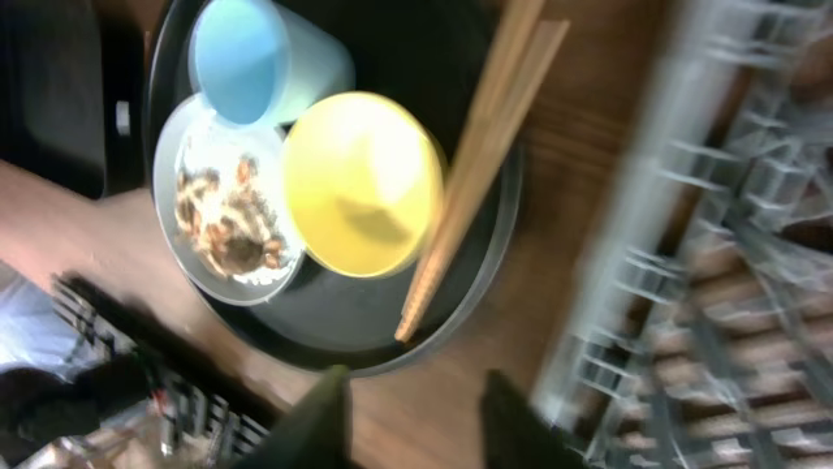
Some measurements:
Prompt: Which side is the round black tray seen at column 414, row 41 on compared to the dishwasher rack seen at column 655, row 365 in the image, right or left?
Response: left

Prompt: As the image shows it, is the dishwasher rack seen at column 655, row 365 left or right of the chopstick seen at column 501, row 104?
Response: right

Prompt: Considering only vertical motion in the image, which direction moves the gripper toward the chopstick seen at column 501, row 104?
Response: up

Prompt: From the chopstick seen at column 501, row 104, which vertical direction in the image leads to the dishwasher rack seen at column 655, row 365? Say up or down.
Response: down

